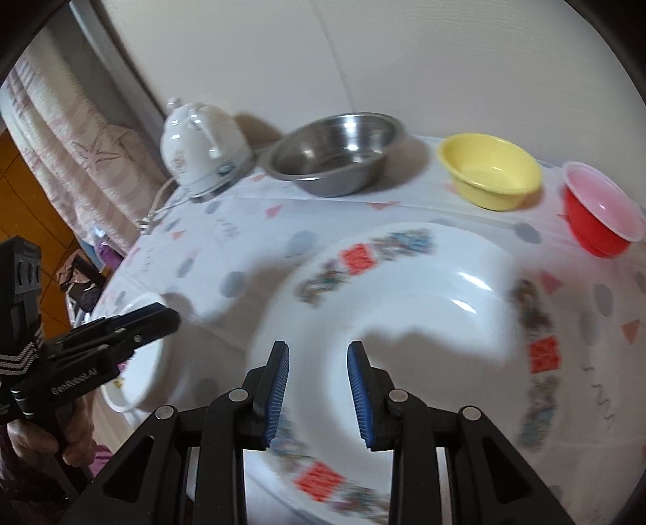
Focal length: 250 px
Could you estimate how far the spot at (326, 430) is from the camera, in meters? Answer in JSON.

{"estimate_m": 0.134}

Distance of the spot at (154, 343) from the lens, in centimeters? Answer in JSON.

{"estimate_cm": 24.6}

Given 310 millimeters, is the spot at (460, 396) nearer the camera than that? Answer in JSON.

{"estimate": true}

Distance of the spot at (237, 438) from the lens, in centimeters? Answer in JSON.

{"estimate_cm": 5.9}

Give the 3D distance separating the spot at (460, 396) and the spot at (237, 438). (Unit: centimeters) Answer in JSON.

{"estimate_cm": 13.2}

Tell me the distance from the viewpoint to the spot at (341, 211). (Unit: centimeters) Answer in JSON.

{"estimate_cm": 26.2}

